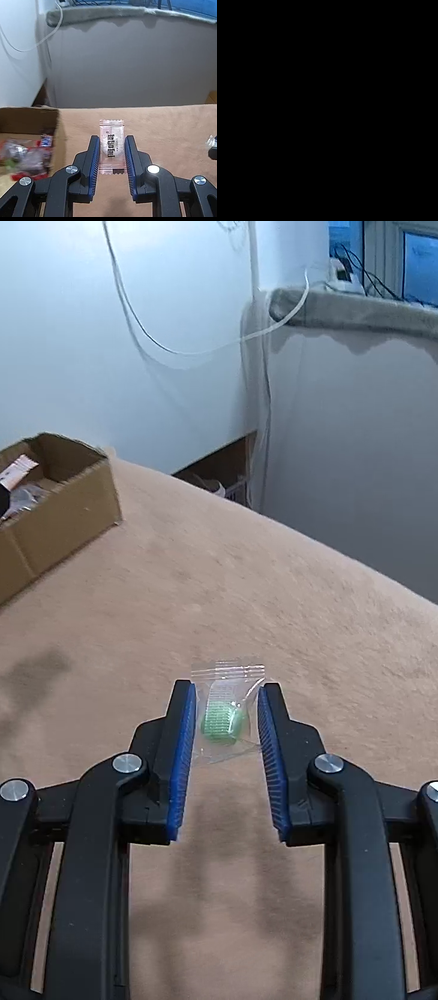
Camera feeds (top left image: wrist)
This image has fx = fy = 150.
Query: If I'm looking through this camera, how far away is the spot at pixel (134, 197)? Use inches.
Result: 2.7 in.
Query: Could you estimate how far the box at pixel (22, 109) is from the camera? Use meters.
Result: 0.243 m.
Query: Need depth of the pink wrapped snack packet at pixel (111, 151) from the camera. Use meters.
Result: 0.118 m.
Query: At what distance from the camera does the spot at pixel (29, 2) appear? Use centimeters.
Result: 43.1 cm.
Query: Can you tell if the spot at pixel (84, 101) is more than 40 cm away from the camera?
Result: Yes.
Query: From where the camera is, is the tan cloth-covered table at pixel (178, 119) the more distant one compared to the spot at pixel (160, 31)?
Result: No.
